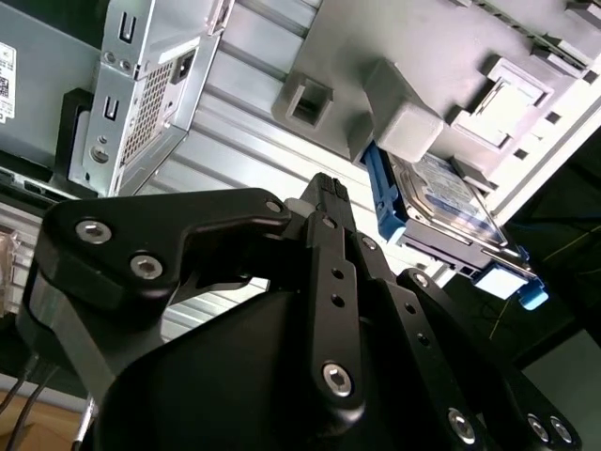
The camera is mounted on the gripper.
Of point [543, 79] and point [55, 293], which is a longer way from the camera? Given point [543, 79] and point [55, 293], the farther one from the lens is point [543, 79].
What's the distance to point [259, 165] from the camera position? In this image, the depth of point [259, 165] is roughly 376mm.
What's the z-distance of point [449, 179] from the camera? The depth at point [449, 179] is 307mm.
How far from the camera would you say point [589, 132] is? Seen from the camera, point [589, 132] lies at a depth of 339mm.
